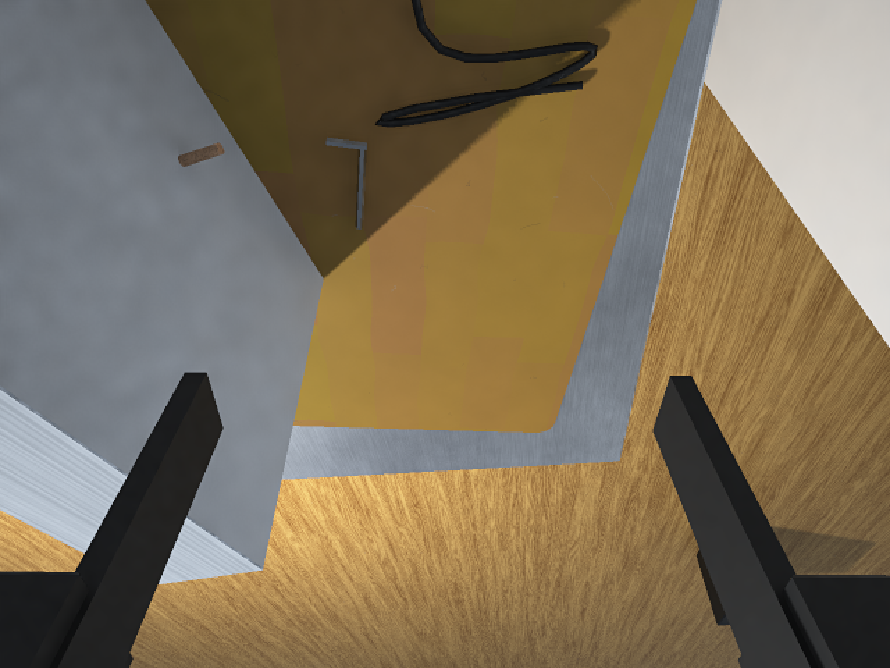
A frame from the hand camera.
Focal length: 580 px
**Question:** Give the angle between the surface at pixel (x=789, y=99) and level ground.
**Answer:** about 90 degrees

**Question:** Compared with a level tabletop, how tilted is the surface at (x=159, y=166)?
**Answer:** about 90 degrees

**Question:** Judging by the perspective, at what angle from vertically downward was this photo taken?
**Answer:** about 47 degrees

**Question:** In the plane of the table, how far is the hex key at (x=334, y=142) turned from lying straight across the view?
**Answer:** about 82 degrees

